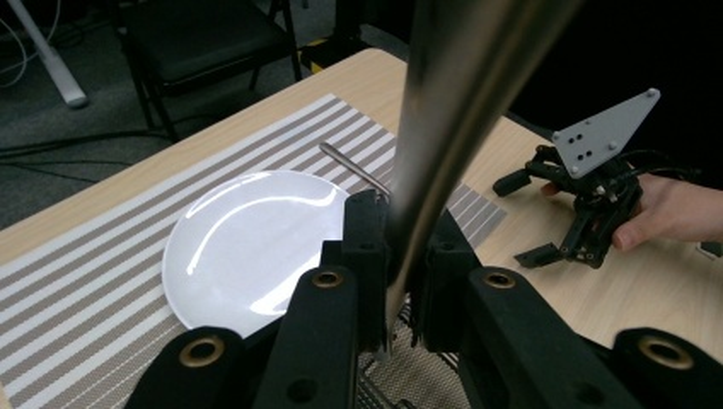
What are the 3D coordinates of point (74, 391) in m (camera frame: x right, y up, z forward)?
(-0.225, -0.146, 0.287)

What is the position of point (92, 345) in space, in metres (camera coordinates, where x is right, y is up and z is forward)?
(-0.226, -0.118, 0.309)

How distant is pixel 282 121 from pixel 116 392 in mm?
345

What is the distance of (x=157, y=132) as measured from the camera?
1.393m

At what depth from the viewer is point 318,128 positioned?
1.626ft

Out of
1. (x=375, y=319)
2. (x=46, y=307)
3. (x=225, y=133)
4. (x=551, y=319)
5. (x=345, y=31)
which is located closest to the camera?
(x=551, y=319)

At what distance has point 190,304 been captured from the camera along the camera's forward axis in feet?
1.062

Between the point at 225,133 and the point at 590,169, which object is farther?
the point at 225,133

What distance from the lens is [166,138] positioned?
1.372 m

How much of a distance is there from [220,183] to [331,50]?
4.656ft

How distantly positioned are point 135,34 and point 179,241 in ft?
3.033

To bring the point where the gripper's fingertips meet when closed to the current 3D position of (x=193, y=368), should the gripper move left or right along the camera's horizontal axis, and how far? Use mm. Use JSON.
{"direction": "left", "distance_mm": 34}

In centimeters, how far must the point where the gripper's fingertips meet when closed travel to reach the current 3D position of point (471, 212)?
33.2

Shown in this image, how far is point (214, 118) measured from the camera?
144.2cm

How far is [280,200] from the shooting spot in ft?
1.337

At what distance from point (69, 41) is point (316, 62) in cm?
119.2

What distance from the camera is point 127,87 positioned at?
155.1 cm

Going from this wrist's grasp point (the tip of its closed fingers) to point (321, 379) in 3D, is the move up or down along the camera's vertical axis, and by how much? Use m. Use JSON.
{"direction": "down", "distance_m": 0.016}

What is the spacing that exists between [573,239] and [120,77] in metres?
1.859

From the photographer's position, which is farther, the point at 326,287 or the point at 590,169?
the point at 590,169

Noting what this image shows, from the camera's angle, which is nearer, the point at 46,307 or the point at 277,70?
the point at 46,307

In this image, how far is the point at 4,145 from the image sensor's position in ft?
4.271

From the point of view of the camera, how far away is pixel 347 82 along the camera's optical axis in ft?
1.857

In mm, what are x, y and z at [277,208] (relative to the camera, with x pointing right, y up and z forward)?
(-91, -4, 401)

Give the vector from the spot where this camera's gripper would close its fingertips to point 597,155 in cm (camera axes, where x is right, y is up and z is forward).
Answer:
(18.7, 4.8, 19.2)

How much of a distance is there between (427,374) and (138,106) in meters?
1.596

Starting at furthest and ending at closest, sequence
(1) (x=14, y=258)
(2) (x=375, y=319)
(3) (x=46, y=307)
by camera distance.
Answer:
1. (1) (x=14, y=258)
2. (3) (x=46, y=307)
3. (2) (x=375, y=319)
